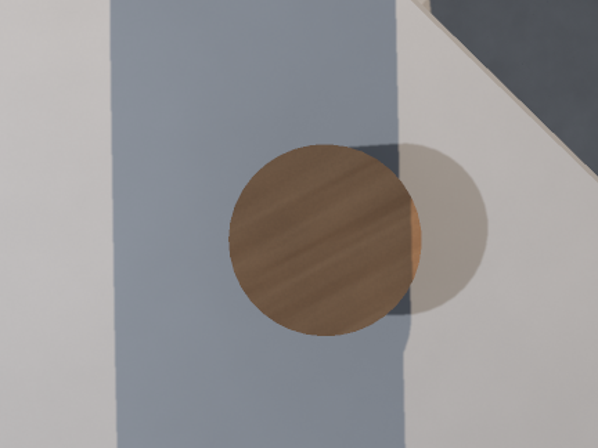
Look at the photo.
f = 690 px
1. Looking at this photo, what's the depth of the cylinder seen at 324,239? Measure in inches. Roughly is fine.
Looks like 8 in.
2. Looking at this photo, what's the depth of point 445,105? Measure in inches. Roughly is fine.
Looks like 9 in.
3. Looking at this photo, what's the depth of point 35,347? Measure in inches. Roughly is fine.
Looks like 9 in.
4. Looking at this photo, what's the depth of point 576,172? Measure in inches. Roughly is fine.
Looks like 9 in.
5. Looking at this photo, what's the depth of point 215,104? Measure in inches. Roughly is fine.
Looks like 9 in.
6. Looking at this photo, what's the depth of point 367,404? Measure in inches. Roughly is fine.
Looks like 9 in.
